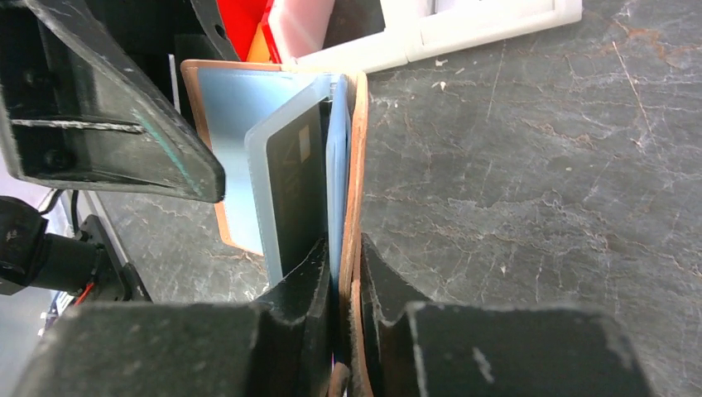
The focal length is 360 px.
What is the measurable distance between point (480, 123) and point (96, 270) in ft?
1.513

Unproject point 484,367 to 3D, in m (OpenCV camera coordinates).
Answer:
(0.012, 0.015, 0.031)

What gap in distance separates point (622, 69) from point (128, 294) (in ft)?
1.629

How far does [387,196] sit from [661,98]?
0.180 meters

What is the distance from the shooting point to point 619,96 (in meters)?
0.224

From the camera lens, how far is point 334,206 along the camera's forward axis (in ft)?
0.348

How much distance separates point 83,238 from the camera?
486 millimetres

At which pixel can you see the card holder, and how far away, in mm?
[232,116], 155 mm

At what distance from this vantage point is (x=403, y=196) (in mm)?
275

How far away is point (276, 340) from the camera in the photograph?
4.2 centimetres

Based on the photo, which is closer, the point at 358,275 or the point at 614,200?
the point at 358,275

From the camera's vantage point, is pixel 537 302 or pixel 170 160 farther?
pixel 537 302

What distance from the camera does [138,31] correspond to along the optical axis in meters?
0.161

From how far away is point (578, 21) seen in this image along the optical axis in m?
0.235

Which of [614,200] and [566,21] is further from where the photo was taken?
[566,21]

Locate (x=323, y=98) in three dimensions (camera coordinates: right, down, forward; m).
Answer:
(-0.009, -0.035, 0.126)

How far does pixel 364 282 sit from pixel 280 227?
0.034 meters

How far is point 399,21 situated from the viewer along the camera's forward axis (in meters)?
0.275
